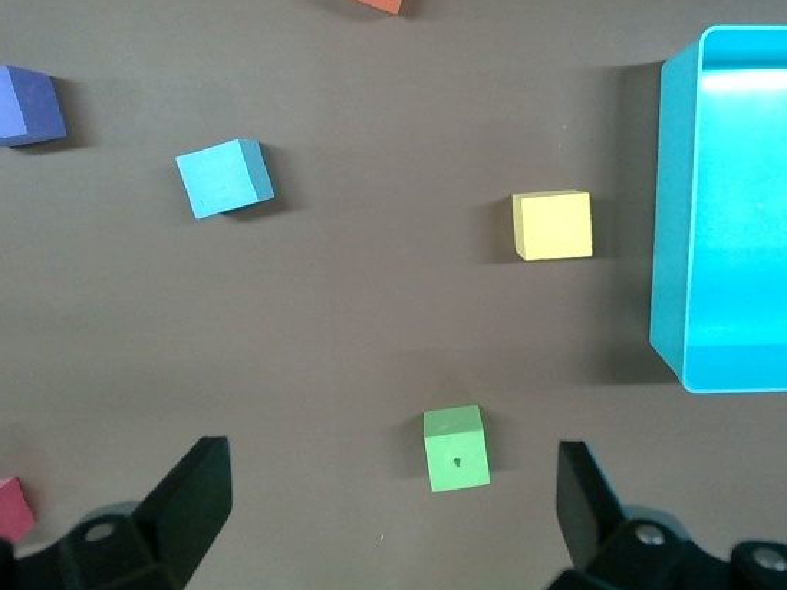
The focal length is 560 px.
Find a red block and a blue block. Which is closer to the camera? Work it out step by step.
Red block: at (3, 514), depth ≈ 57.6 cm
Blue block: at (16, 105), depth ≈ 49.4 cm
Depths: 49.4 < 57.6
Answer: blue block
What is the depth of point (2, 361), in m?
0.590
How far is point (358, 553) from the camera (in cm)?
63.5
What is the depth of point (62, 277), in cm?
57.7
